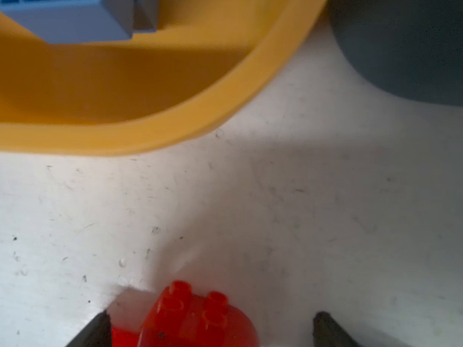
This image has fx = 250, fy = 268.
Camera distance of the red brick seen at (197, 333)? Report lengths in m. 0.086 metres
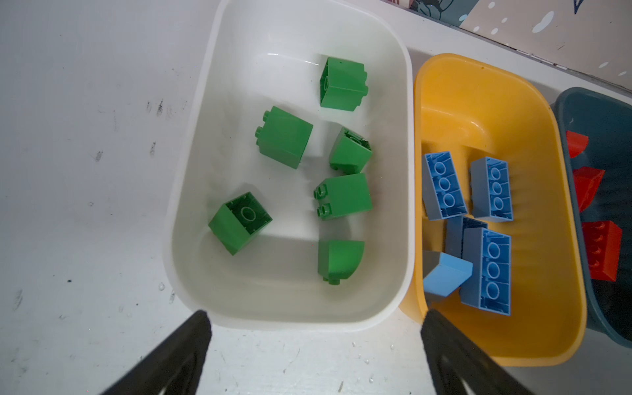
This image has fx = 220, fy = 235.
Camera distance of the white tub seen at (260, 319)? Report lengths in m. 0.130 metres
